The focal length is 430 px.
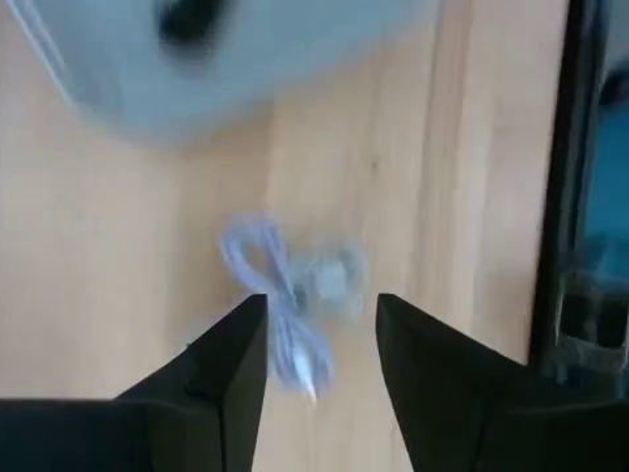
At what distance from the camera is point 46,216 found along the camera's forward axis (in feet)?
0.645

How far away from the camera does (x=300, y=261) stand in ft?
0.767

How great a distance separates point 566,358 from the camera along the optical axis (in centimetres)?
27.7

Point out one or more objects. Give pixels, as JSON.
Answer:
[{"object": "cable", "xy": [294, 295]}]

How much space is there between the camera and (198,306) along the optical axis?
8.62 inches

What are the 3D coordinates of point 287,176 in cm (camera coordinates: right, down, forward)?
(-1.5, -3.2, 23.1)

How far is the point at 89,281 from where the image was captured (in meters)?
0.203

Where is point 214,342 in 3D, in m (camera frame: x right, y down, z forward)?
(-0.018, 0.019, 0.074)

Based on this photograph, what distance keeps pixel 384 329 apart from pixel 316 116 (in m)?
0.165

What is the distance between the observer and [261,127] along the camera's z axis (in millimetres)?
227

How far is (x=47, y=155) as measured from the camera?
19.6 centimetres

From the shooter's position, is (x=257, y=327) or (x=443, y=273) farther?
(x=443, y=273)

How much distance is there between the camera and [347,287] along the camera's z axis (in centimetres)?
24.1

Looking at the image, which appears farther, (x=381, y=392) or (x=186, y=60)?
(x=381, y=392)

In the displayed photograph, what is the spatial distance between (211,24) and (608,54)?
24.3cm

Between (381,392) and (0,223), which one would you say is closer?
(0,223)

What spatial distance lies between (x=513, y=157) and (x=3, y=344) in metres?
0.299

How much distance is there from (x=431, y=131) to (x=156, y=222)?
164mm
